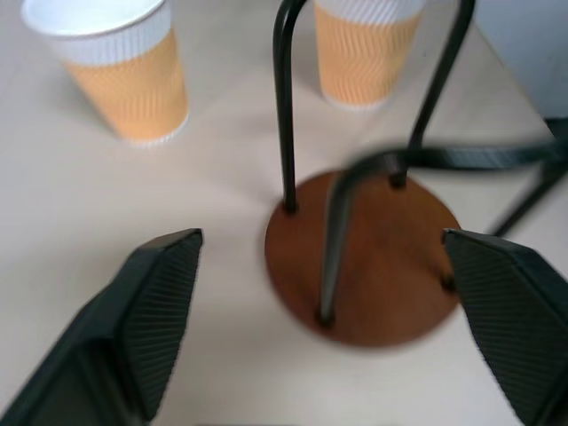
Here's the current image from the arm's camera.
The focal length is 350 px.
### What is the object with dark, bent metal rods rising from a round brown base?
It looks like a wire holder or rack standing on a round base.

### Please report the distance between the lens and the spot at column 119, row 65. [millimetres] No need to be exact.
188 millimetres

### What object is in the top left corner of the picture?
A paper cup

### Tell me the distance between the camera and the spot at column 286, row 153. [millimetres] No need to be exact.
160 millimetres

### How far away from the viewer does the holder at pixel column 373, row 267 sit? [millimetres] No need to be exact.
176 millimetres

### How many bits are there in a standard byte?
Eight bits

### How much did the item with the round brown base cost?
The photo doesn't show its price, so I can't tell.

